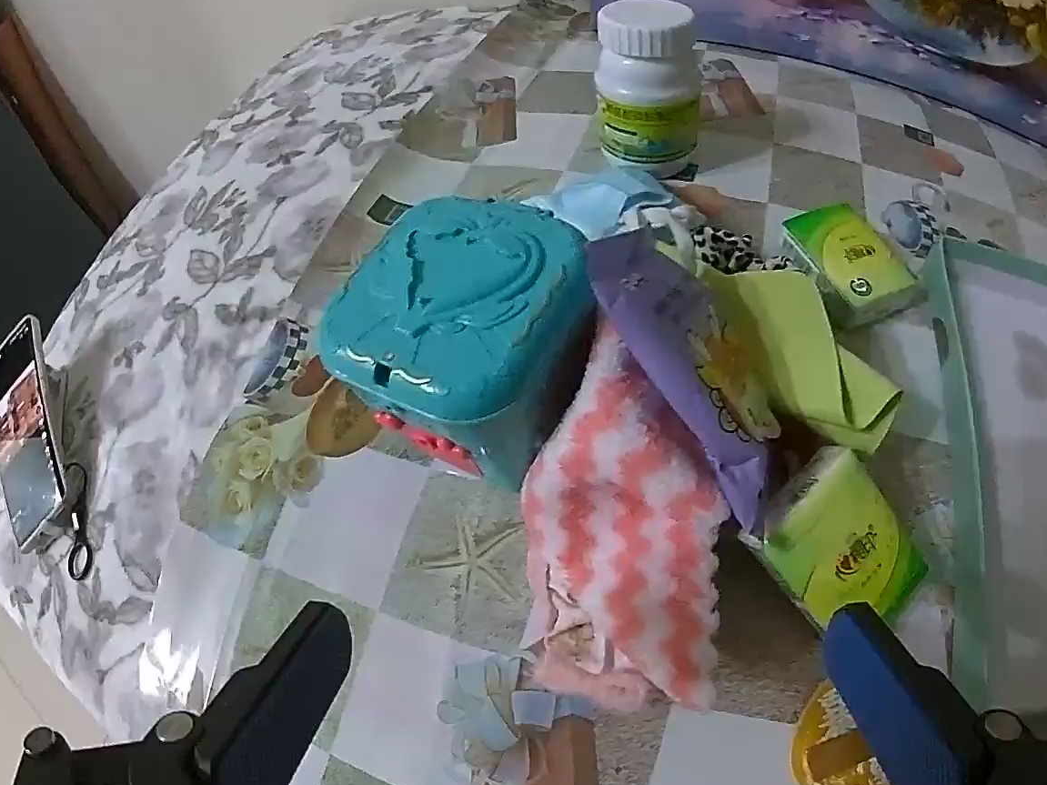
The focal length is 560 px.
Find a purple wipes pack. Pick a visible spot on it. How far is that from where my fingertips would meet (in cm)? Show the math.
Where the fingertips would meet: pixel (584, 591), depth ~ 13.1 cm
Purple wipes pack: pixel (657, 304), depth ~ 15.0 cm
Ahead = object depth - fingertip depth = 15.0 - 13.1 = 1.9 cm
Right of the fingertips ~ 2.0 cm
Down from the fingertips ~ -7.4 cm
Total distance = sqrt(ahead**2 + right**2 + down**2) = sqrt(1.9**2 + 2.0**2 + (-7.4)**2) = 7.9 cm
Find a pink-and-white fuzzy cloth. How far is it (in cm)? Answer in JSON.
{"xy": [616, 509], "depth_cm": 18.4}
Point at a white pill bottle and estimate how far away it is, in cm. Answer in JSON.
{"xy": [646, 78], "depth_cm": 24.1}
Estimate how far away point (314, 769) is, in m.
0.185
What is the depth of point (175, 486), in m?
0.246
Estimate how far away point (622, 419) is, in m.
0.162
